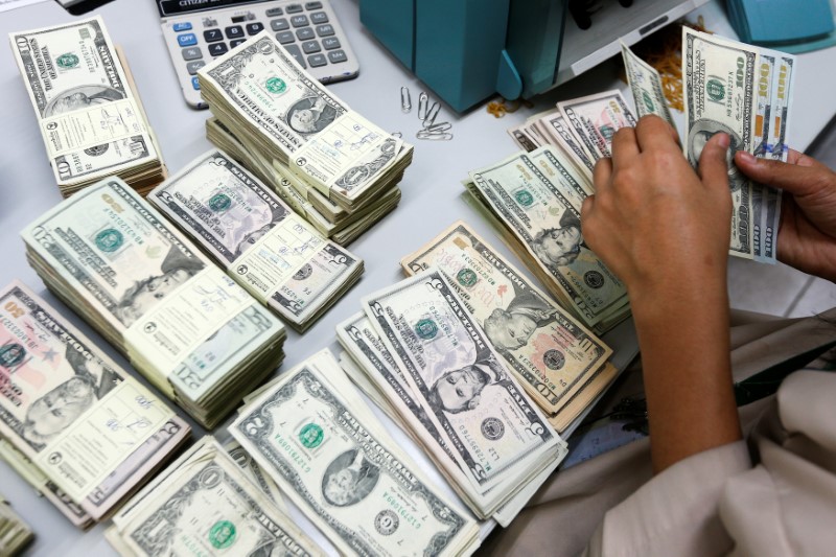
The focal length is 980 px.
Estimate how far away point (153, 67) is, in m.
0.687
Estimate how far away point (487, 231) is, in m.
0.651
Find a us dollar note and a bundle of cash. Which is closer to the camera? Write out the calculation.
Us dollar note: pixel (722, 113), depth ~ 64.4 cm
Bundle of cash: pixel (156, 297), depth ~ 54.6 cm
Depths: 54.6 < 64.4
Closer: bundle of cash
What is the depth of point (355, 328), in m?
0.579
